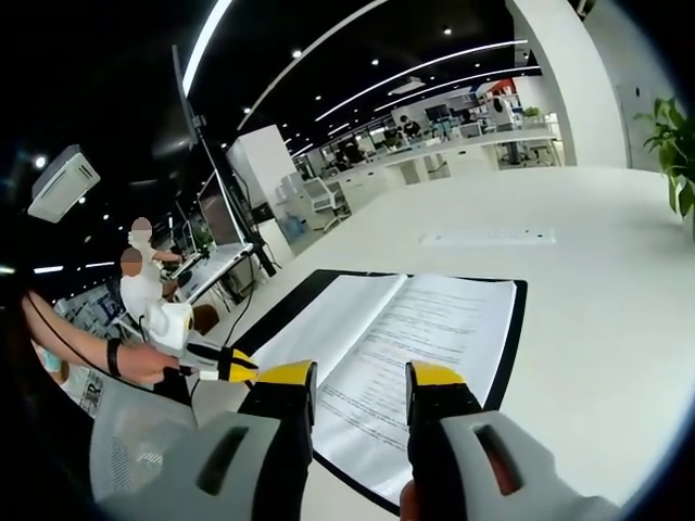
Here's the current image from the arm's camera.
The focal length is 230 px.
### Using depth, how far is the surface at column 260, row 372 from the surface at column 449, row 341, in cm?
29.1 cm

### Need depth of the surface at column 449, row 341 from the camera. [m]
0.241 m

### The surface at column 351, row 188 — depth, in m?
2.921 m

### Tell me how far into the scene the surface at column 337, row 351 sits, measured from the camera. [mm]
300 mm

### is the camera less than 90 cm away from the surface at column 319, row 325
Yes

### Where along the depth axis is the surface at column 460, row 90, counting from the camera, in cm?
431.1 cm

